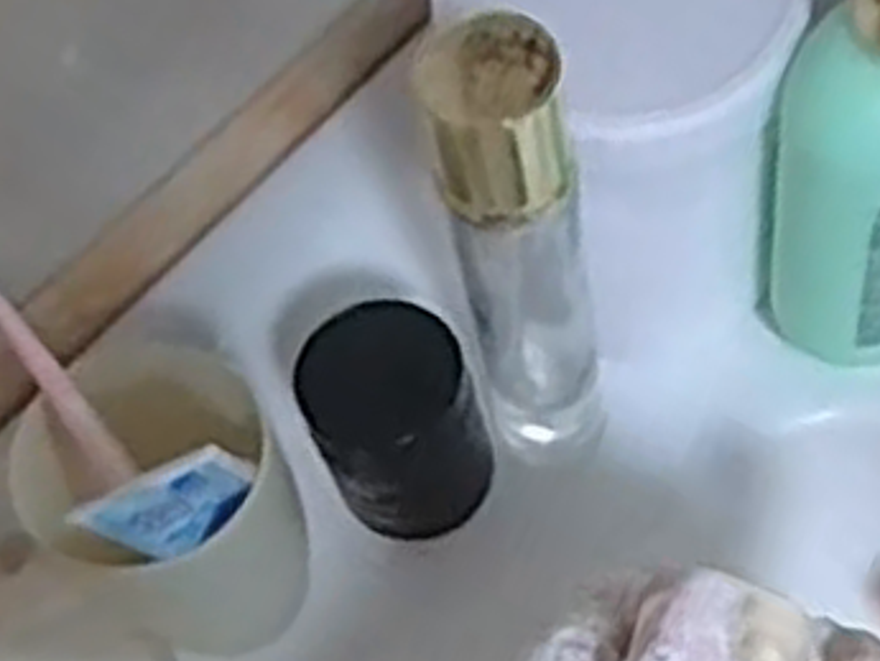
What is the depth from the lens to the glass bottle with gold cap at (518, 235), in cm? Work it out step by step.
Edges: (466, 13), (572, 455)
Real size across the line of sight ~ 14.2 cm
Apparent size = sqrt((572 - 466)**2 + (455 - 13)**2) = 455 px
Focal length ~ 1670 px
Depth = focal length * real size / apparent size = 1670 * 14.2 / 455 = 52.1 cm
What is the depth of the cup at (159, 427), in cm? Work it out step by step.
Edges: (177, 344), (177, 649)
Real size across the line of sight ~ 10.1 cm
Apparent size = 649 - 344 = 305 px
Depth = focal length * real size / apparent size = 1670 * 10.1 / 305 = 55.3 cm
